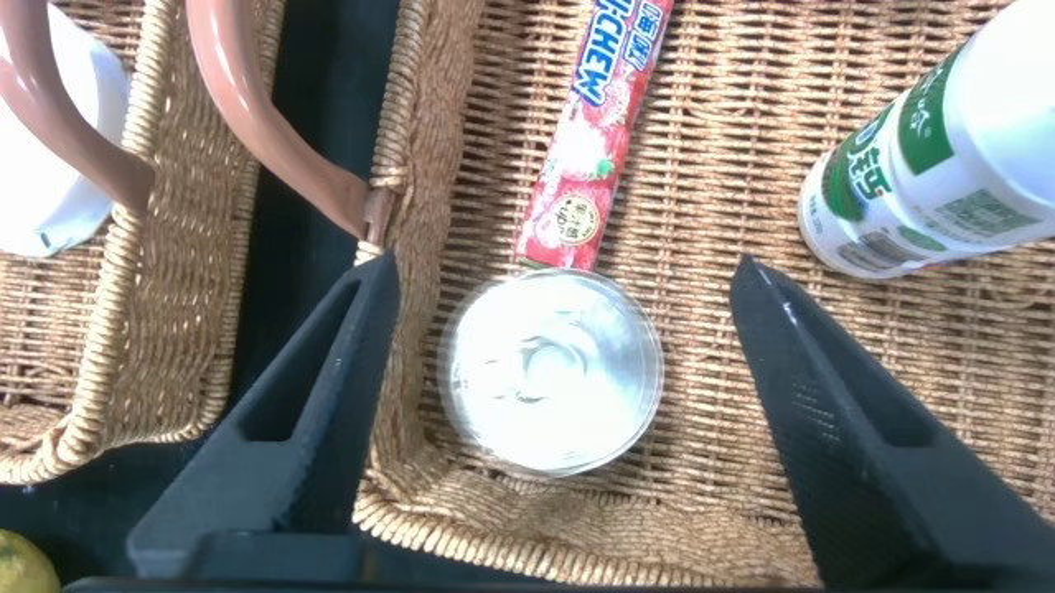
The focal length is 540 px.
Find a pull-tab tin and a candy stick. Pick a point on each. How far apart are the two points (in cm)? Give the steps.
Pull-tab tin: at (553, 371), depth ≈ 17.7 cm
Candy stick: at (597, 132), depth ≈ 20.2 cm
Gap in the image plane ≈ 8.9 cm
Depth gap = 20.2 - 17.7 = 2.5 cm
Distance = sqrt(gap in the image plane^2 + depth gap^2) = sqrt(8.9^2 + 2.5^2) = 9.2 cm
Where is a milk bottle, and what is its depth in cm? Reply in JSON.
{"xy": [932, 165], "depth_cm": 12.6}
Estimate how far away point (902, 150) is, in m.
0.136
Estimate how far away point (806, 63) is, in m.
0.213
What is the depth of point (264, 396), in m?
0.093
